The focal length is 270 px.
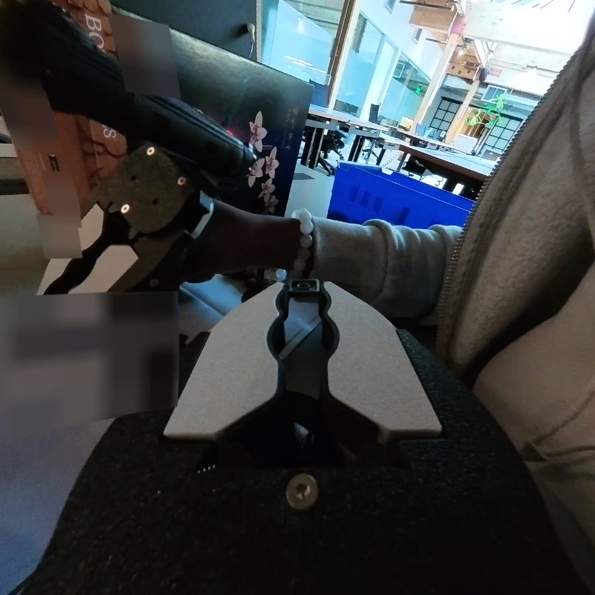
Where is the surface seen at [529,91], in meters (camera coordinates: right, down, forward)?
(4.067, -3.601, 4.762)

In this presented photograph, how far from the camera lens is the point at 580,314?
0.476 ft

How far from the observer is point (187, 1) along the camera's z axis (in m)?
0.31

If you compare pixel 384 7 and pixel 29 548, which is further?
pixel 384 7

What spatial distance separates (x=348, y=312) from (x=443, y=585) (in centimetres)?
7.4

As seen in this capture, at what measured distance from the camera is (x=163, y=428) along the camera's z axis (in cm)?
6.5

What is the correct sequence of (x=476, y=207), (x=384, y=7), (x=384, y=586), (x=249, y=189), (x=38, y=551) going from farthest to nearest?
1. (x=384, y=7)
2. (x=249, y=189)
3. (x=476, y=207)
4. (x=38, y=551)
5. (x=384, y=586)

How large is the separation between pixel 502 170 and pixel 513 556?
0.20 meters

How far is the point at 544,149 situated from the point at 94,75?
0.741 ft

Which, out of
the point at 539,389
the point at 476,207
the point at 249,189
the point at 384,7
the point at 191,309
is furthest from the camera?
the point at 384,7

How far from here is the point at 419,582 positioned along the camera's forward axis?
0.04 m

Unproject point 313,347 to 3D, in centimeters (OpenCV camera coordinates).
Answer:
(1.5, 4.7, 24.8)

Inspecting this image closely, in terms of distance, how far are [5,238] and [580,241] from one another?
0.45 metres

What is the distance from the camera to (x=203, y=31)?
331 millimetres

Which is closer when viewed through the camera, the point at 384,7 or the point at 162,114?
the point at 162,114

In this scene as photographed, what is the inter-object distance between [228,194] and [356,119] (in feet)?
12.01

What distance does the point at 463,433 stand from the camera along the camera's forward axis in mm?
61

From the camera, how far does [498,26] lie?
177.29 inches

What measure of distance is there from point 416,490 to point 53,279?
230 millimetres

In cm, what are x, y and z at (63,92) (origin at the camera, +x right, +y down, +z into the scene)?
(-9.0, -7.9, 10.9)

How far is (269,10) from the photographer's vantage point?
4.20m

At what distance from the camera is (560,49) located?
13.648ft
